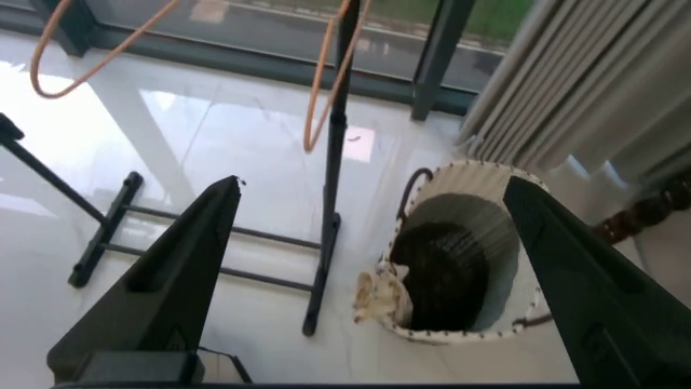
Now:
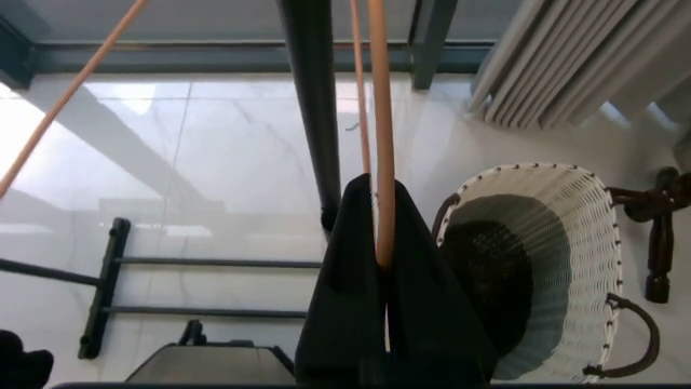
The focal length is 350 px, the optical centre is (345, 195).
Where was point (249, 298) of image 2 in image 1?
[236, 263]
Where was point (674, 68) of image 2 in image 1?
[622, 132]
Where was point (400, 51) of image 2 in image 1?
[405, 86]
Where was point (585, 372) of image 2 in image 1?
[514, 323]
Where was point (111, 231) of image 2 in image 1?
[126, 181]
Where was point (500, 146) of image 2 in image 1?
hidden
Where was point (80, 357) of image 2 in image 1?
[70, 282]
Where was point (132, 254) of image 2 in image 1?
[138, 204]
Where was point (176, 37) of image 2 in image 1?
[220, 39]
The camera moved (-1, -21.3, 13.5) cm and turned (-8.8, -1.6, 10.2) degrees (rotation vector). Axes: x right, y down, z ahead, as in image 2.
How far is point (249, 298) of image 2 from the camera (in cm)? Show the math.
Same point in image 1: (236, 263)
Lens distortion: small
With the camera's turn undone = (236, 263) rotated by (8.8, 1.6, -10.2) degrees = (257, 225)
Shift in y = 225 - 298 = -73 px
Pixels from centre = 225 - 195 = 30 px
Depth = (focal length × move down - pixels from centre × move ahead) / shift = (350 × (-21.3) - 30 × 13.5) / (-73) = (-7455 - 405) / (-73) = -7860 / (-73) = 107.7 cm
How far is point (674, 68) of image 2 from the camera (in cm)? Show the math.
Same point in image 1: (622, 132)
Lens distortion: small
With the camera's turn undone = (622, 132) rotated by (8.8, 1.6, -10.2) degrees = (632, 19)
Shift in y = 19 - 68 = -49 px
Pixels from centre = 19 - 195 = -176 px
Depth = (focal length × move down - pixels from centre × move ahead) / shift = (350 × (-21.3) - (-176) × 13.5) / (-49) = (-7455 - (-2376)) / (-49) = -5079 / (-49) = 103.7 cm
